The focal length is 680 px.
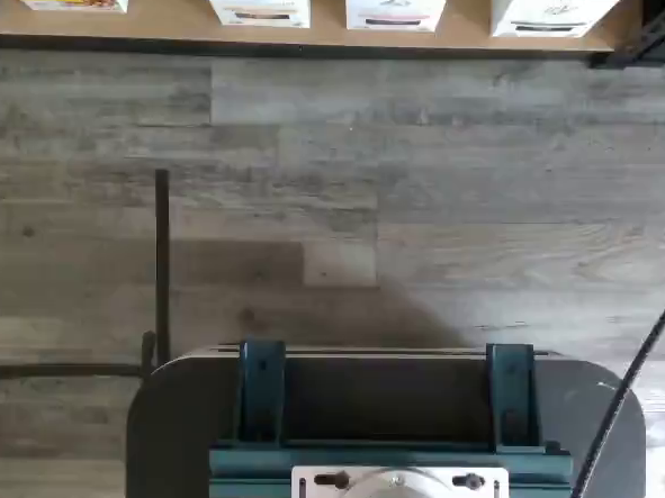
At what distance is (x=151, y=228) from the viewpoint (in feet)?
3.309

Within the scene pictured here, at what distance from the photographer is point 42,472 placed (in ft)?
3.343

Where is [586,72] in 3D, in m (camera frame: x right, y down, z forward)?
(0.368, -0.255, 0.989)

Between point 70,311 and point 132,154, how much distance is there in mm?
251

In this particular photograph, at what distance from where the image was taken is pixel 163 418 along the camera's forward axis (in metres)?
0.657

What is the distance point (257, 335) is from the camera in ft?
3.290

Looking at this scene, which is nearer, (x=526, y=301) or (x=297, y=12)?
(x=297, y=12)

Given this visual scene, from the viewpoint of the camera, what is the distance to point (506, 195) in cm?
98.9

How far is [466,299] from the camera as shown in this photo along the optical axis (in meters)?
0.988

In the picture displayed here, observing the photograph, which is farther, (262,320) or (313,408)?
(262,320)

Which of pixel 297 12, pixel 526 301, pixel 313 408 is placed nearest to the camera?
pixel 313 408

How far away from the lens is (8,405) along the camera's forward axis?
1.019 m

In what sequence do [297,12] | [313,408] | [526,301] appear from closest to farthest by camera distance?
[313,408], [297,12], [526,301]

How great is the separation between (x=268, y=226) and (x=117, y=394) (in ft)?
1.099

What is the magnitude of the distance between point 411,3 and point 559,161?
0.333 meters

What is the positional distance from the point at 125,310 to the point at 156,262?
8.6 centimetres

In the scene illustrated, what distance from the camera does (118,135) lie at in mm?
1011

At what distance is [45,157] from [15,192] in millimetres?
69

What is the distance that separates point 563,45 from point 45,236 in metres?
0.785

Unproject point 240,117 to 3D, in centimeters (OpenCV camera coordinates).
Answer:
(-13.6, -19.4, 100.4)

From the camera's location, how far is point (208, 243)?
1.004m

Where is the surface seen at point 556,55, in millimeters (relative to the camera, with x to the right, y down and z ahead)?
(316, -273, 965)

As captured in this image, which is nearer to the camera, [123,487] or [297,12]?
[297,12]
